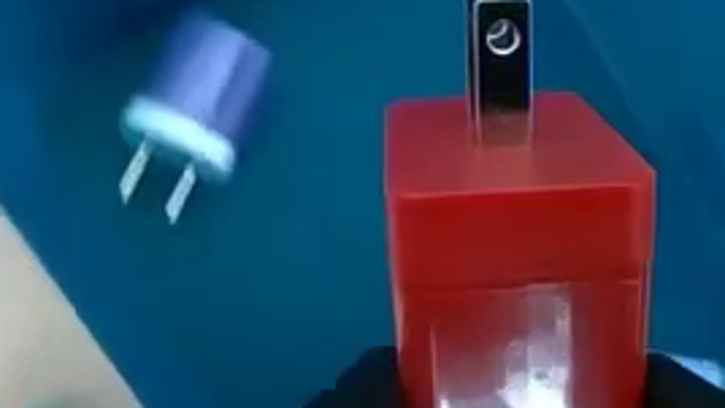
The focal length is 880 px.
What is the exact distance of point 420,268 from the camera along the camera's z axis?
89mm

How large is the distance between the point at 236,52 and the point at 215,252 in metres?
0.056

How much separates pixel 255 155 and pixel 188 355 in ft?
0.197

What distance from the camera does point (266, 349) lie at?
0.251 meters

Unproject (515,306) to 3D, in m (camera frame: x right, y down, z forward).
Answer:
(0.016, 0.011, 0.089)

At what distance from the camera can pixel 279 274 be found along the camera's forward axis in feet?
0.835

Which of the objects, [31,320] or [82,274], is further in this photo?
[31,320]

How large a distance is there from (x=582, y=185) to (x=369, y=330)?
0.580 feet

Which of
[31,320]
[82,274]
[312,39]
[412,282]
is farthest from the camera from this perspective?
[312,39]

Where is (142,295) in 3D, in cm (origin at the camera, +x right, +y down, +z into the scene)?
(-6.0, 2.5, 24.4)

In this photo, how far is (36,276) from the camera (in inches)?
9.48

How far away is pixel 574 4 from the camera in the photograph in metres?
0.286

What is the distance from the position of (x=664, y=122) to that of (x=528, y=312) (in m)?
0.213

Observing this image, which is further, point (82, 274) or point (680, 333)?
point (680, 333)

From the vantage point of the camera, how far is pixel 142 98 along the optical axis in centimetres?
23.5

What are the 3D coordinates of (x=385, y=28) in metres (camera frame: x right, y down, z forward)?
(0.008, -0.054, 0.272)

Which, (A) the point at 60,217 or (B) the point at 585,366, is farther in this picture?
(A) the point at 60,217

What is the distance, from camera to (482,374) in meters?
0.091

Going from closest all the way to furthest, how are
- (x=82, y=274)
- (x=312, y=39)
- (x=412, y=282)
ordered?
(x=412, y=282), (x=82, y=274), (x=312, y=39)

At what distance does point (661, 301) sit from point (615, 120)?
0.062 meters

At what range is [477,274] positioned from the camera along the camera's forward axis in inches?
3.49

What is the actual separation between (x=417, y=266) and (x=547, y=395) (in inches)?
0.79

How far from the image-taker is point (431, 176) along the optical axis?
0.093m
